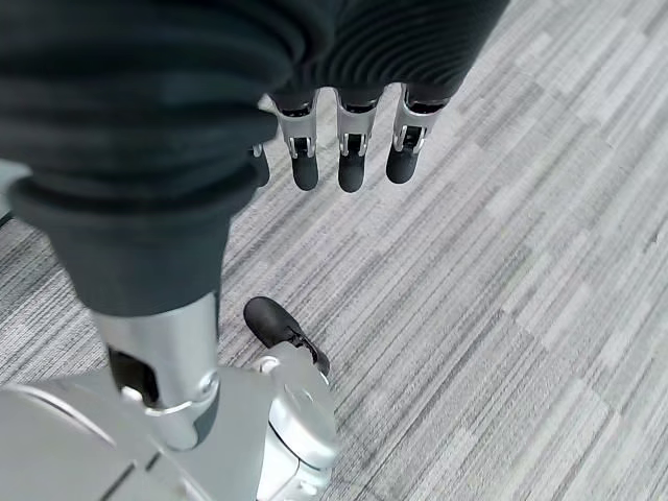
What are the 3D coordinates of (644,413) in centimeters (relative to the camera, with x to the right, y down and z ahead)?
(55.8, 25.5, 55.3)

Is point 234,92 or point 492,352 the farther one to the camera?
point 492,352

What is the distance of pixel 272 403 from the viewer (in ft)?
0.834

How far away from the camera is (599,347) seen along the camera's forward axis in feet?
1.858

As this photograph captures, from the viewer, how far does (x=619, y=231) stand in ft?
1.983

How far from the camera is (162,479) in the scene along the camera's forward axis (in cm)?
13.2

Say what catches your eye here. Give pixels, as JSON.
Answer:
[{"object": "striped carpet floor", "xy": [500, 272]}]

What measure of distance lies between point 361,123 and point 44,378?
0.609 metres

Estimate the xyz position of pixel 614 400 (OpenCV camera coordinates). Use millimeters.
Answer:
(500, 229, 552)

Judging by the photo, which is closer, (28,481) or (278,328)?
(28,481)

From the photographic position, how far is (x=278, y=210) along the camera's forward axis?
58.6 centimetres

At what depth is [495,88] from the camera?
64.5 centimetres

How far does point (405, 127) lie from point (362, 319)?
0.451 meters

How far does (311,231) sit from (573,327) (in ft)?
1.585

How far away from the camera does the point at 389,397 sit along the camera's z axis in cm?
54.3

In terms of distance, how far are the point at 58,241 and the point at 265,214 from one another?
21.30 inches

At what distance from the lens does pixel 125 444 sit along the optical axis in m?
0.127

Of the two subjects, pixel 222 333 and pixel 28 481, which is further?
pixel 222 333
